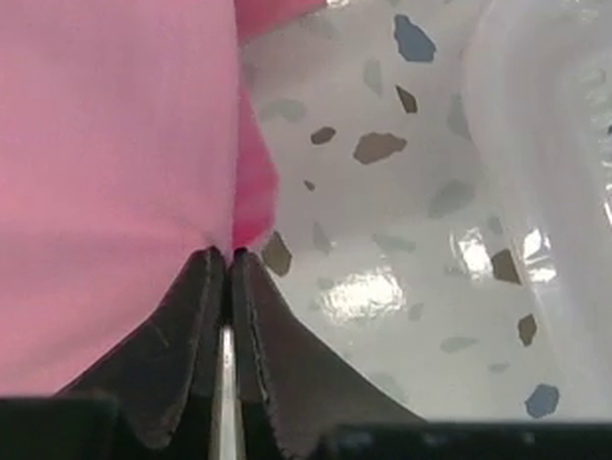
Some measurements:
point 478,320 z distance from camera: 32.9 centimetres
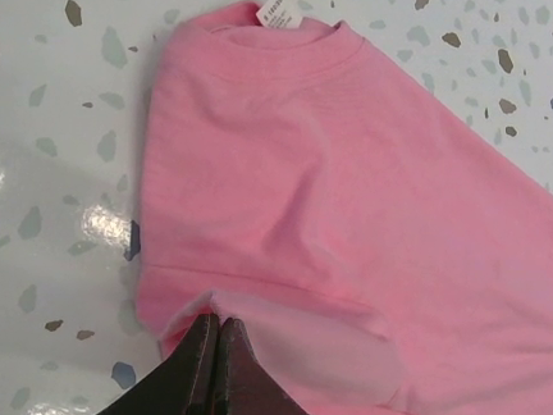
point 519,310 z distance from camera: 40.5 centimetres
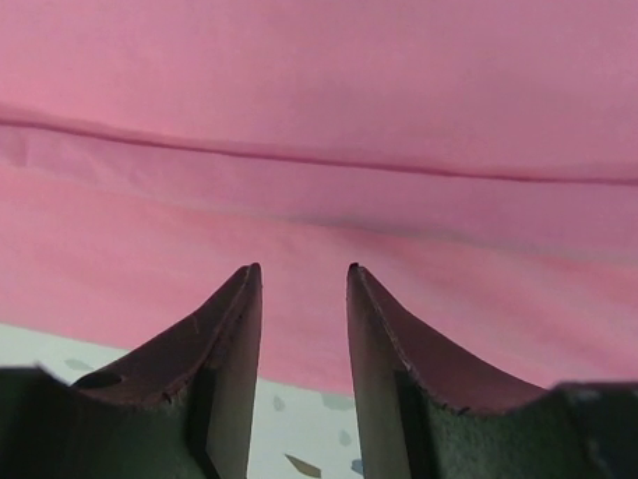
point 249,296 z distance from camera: 12.2 centimetres
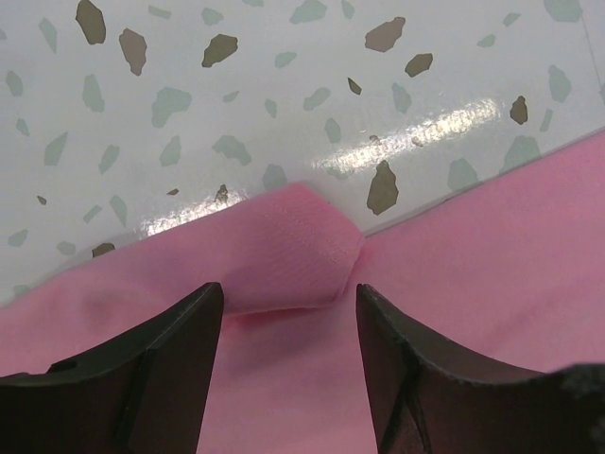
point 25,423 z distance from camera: 4.8 centimetres
